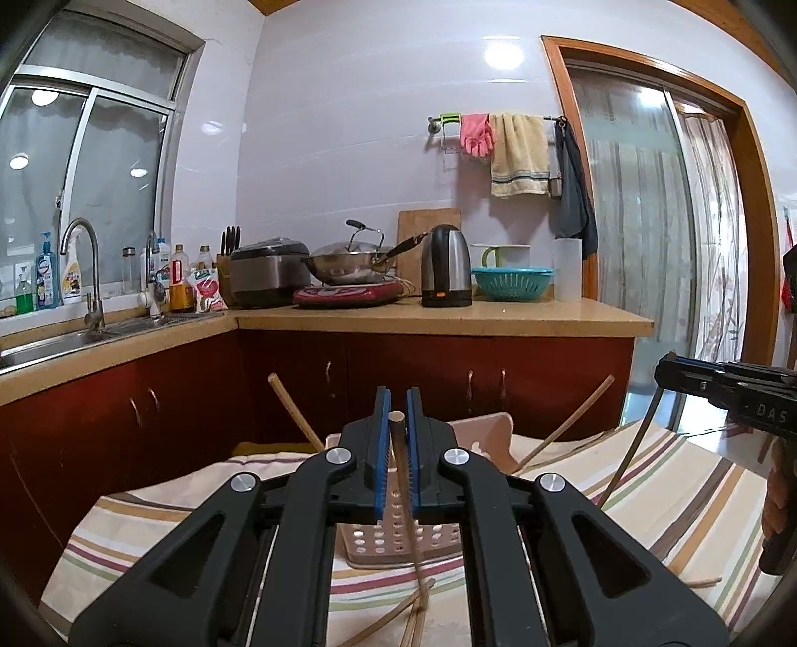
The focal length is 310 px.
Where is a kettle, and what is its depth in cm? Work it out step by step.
Pixel: (447, 257)
Endpoints: (421, 266), (470, 265)
Size in pixels = √((470 - 421)² + (266 - 265)²) = 49 px
Physical size ≈ 13.7 cm
Depth = focal length · physical size / size in pixels = 310 · 13.7 / 49 = 86.7 cm
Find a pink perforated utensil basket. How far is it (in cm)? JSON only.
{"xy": [383, 544], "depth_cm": 23.9}
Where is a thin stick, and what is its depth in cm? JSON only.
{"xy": [568, 423], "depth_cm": 23.6}
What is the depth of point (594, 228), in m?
0.924
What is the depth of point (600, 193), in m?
1.190
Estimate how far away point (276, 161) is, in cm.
134.6
